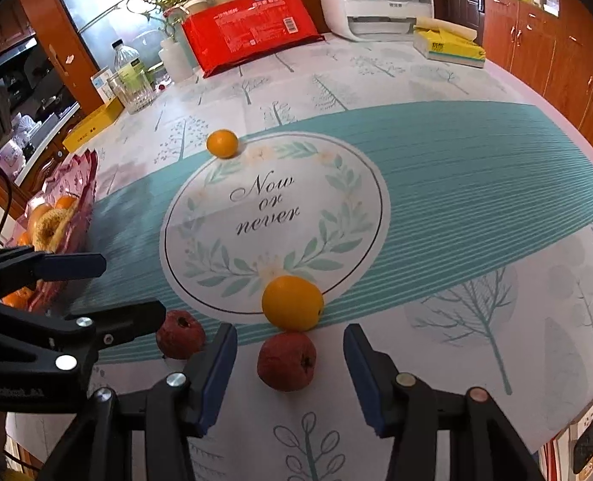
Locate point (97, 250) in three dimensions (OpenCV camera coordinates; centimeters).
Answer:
(-22.6, 0.7, 23.3)

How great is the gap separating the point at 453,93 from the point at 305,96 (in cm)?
22.0

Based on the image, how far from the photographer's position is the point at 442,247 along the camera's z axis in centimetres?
16.5

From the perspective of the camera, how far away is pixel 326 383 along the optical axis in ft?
0.432

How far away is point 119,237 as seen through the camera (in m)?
0.233

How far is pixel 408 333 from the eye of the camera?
0.139m

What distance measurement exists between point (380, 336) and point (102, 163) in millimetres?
499

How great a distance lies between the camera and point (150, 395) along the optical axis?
0.061 m

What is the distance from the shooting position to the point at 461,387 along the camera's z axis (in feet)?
0.368

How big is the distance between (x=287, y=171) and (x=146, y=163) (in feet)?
0.708

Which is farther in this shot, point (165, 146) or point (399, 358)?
point (165, 146)

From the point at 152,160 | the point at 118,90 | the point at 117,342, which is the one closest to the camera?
the point at 117,342

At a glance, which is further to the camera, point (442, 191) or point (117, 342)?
point (442, 191)

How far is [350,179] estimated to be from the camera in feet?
0.702

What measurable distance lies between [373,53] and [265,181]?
407 mm

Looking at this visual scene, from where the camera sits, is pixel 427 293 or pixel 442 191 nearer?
pixel 427 293

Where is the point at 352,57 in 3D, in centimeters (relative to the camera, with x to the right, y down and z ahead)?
(10.7, -35.1, 39.7)

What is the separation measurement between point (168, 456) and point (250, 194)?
207mm

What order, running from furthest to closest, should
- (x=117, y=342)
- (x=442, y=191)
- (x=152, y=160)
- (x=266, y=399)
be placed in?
(x=152, y=160) > (x=442, y=191) > (x=266, y=399) > (x=117, y=342)

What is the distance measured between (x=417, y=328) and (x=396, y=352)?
20 mm

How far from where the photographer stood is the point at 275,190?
22.2cm

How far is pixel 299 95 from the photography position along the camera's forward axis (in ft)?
1.054

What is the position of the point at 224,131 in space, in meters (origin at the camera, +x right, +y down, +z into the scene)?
(-0.074, -0.115, 0.248)
